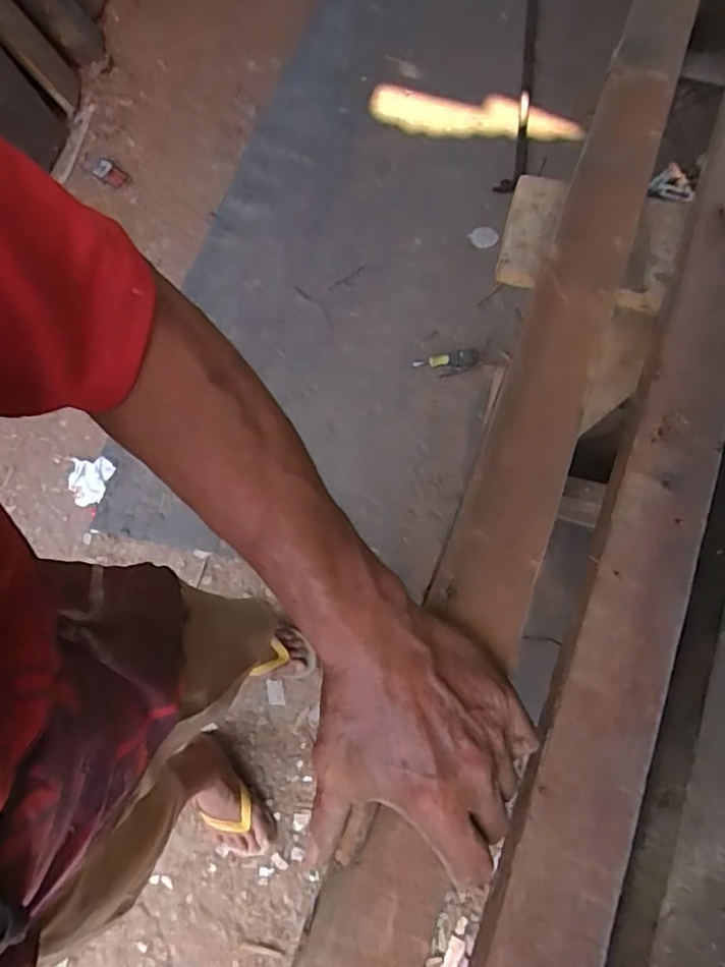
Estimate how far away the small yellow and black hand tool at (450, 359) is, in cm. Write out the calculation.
Edge pixels: (412, 363), (480, 357)
Actual span across the view ≈ 16.2 cm
Apparent span = √((480 - 412)² + (363 - 357)²) = 68 px
Focal length ≈ 600 px
Depth = focal length · actual span / apparent span = 600 · 16.2 / 68 = 142.9 cm
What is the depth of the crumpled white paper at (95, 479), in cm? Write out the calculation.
Edge pixels: (86, 459), (86, 508)
Actual span across the view ≈ 11.0 cm
Apparent span = 508 - 459 = 49 px
Depth = focal length · actual span / apparent span = 600 · 11.0 / 49 = 134.7 cm
